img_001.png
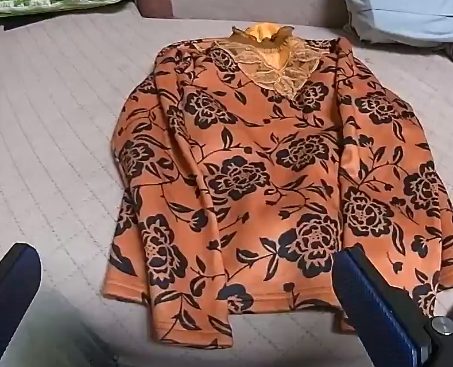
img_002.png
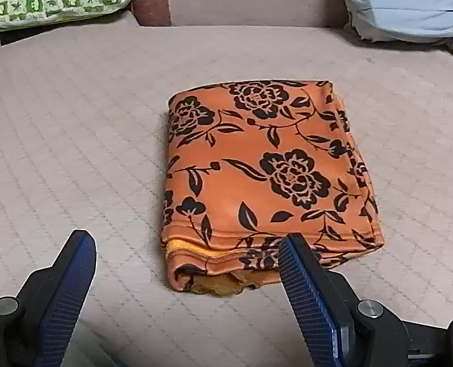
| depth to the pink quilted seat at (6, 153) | 45 cm. |
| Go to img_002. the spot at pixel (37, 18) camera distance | 65 cm. |
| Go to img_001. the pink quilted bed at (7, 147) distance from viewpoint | 44 cm. |
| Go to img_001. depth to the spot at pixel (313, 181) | 40 cm. |
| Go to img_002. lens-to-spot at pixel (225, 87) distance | 44 cm. |
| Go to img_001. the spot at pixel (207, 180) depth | 42 cm. |
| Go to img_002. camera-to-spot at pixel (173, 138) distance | 40 cm. |
